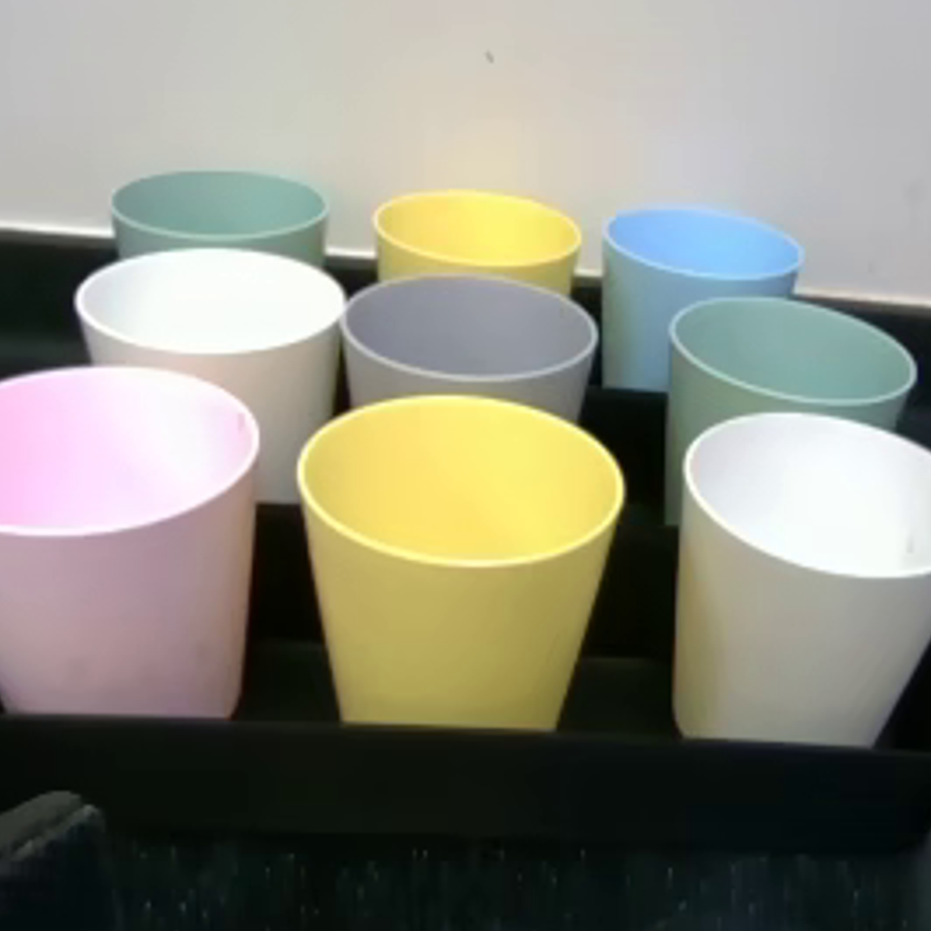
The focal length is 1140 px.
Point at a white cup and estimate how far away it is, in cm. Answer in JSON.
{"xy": [820, 575], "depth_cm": 24.4}
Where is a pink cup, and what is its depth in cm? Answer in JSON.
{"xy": [85, 540], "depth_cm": 23.1}
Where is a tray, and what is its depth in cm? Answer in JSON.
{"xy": [442, 778], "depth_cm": 26.6}
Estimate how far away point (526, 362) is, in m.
0.36
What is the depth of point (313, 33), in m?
0.42
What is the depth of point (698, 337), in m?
0.37
